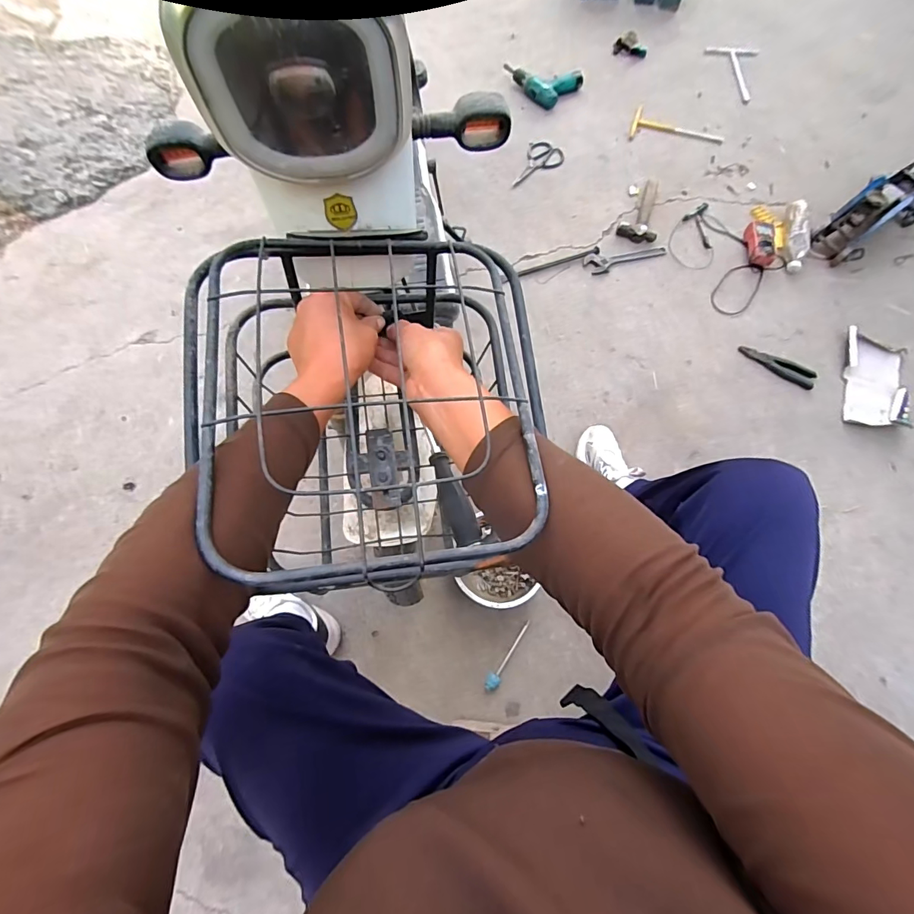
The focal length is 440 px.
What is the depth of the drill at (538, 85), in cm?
137.0
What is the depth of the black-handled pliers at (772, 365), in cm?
108.8
